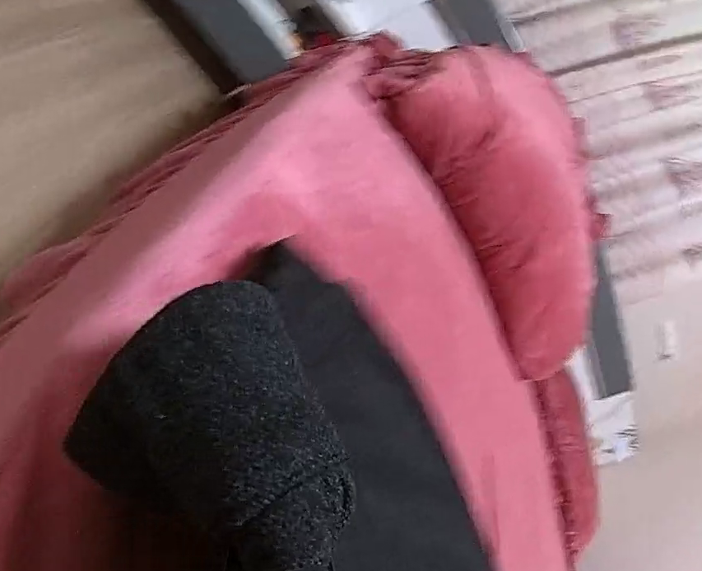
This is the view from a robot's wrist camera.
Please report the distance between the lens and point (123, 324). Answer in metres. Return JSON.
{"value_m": 0.237}
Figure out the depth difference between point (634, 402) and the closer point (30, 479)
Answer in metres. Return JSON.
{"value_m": 2.153}
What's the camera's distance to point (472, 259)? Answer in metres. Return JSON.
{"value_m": 1.135}
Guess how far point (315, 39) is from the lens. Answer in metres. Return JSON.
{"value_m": 1.494}
